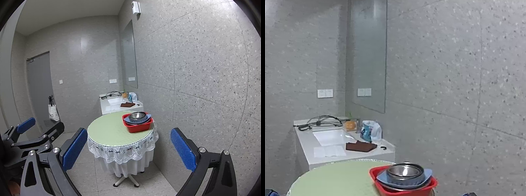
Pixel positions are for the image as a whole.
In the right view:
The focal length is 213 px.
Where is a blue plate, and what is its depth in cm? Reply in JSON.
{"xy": [426, 176], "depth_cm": 77.6}
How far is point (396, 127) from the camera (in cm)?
146.5
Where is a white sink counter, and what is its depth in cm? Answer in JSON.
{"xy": [309, 143], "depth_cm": 165.2}
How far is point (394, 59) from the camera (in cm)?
139.3
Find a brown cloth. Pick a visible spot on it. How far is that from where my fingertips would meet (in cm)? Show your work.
Where the fingertips would meet: at (370, 185), depth: about 13.1 cm
Brown cloth: at (360, 147), depth: about 154.7 cm
Forward = object depth - fingertip depth = 154.7 - 13.1 = 141.6 cm
Right of the fingertips: about -7.4 cm
Down from the fingertips: about 9.2 cm
Distance = sqrt(forward^2 + right^2 + down^2) = sqrt(141.6^2 + (-7.4)^2 + 9.2^2) = 142.1 cm
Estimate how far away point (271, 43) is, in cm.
190.2
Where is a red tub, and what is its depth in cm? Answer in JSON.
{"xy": [407, 195], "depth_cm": 71.0}
